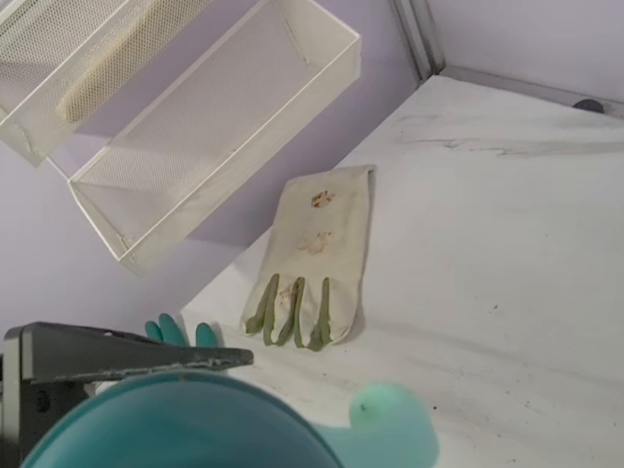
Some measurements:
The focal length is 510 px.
Tell me how far into the scene point (x=83, y=147) sits, measured from the camera.
A) 22.0 inches
B) 31.5 inches
Answer: A) 22.0 inches
Which lies at the greater depth: point (x=149, y=1) or point (x=288, y=207)?
A) point (x=149, y=1)
B) point (x=288, y=207)
Answer: B) point (x=288, y=207)
Which one is farther, camera-wise: point (x=562, y=394) or point (x=429, y=57)?
A) point (x=562, y=394)
B) point (x=429, y=57)
Answer: B) point (x=429, y=57)
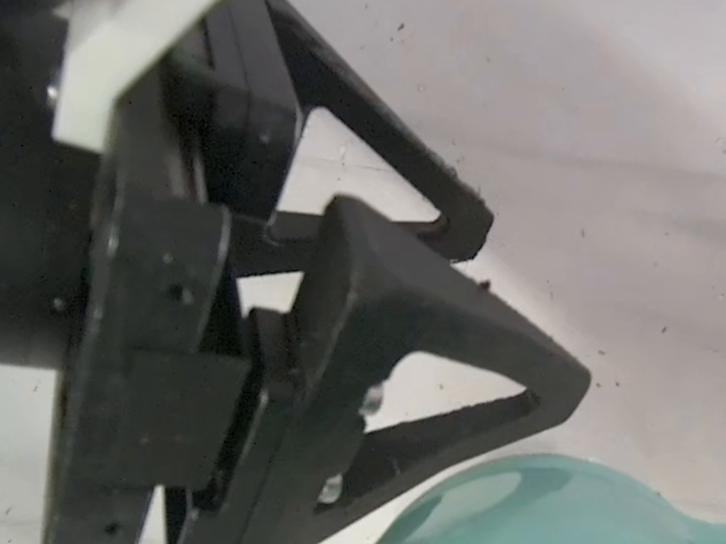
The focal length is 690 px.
Tell me how far into the scene point (x=132, y=301) sits, measured from the camera.
A) 3.9 inches
B) 9.5 inches
C) 2.5 inches
D) 6.1 inches
Answer: A) 3.9 inches
Which one is farther, camera-wise: point (x=389, y=278) or point (x=358, y=506)?
A) point (x=389, y=278)
B) point (x=358, y=506)
Answer: B) point (x=358, y=506)
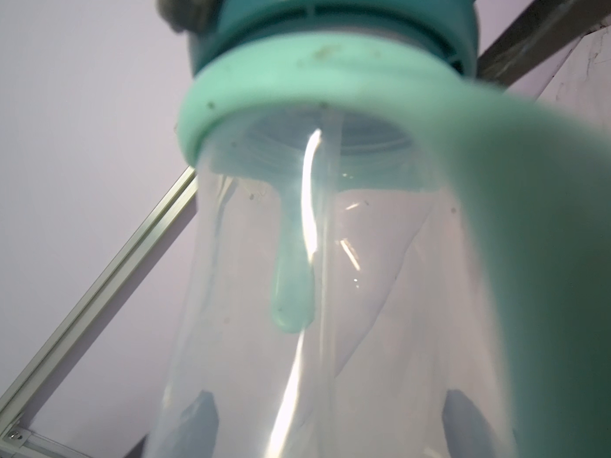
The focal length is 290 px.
Tell me how far into the scene point (x=25, y=328) sits, measured from the camera.
A) 9.3 inches
B) 18.4 inches
C) 72.0 inches
D) 36.4 inches
Answer: B) 18.4 inches
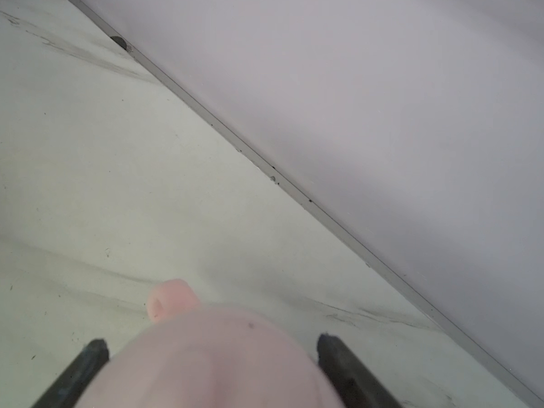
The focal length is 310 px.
Tell me how far into the scene point (x=420, y=189) sits, measured from the camera.
A) 18.7 inches
B) 11.9 inches
Answer: B) 11.9 inches
